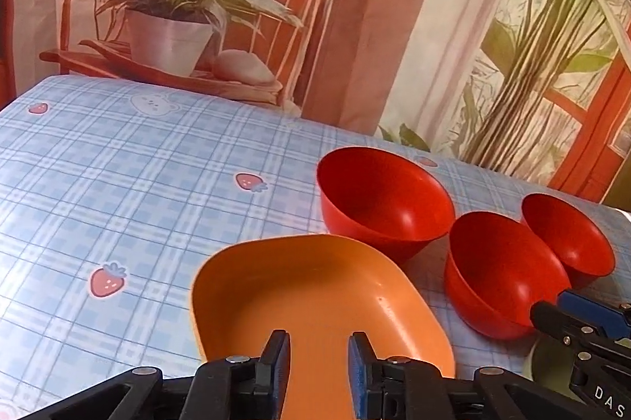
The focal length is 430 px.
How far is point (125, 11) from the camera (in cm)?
50.2
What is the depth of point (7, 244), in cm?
25.6
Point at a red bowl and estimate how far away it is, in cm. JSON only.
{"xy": [379, 198], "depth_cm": 36.7}
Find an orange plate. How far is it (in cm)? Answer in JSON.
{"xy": [322, 288], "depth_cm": 28.9}
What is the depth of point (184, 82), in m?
0.562
